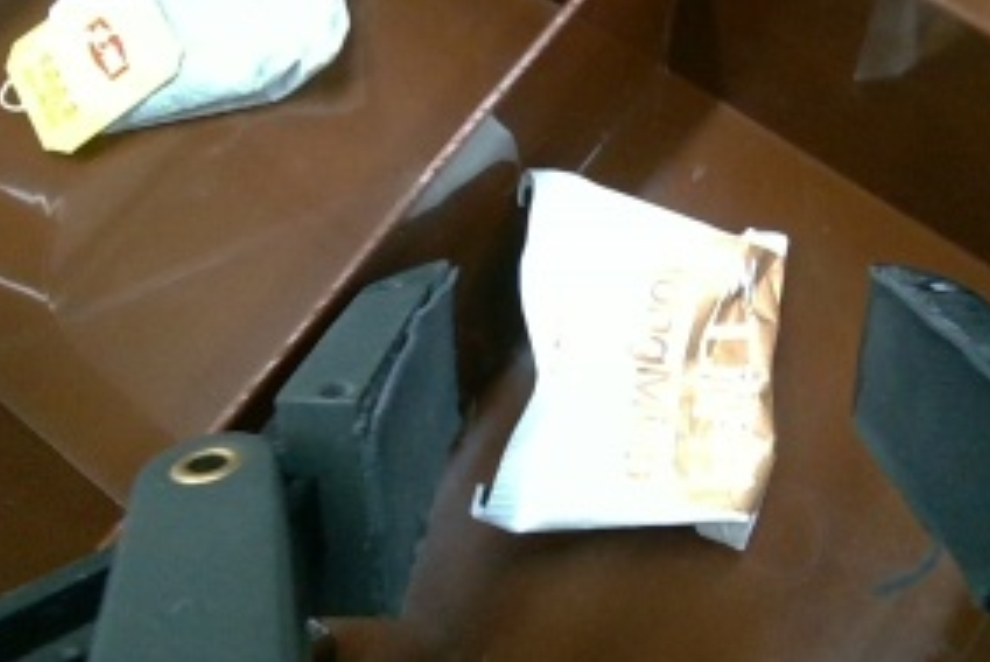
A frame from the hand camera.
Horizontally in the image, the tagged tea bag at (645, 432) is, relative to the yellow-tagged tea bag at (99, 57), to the right.
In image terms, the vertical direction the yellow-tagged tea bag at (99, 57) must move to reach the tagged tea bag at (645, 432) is down.
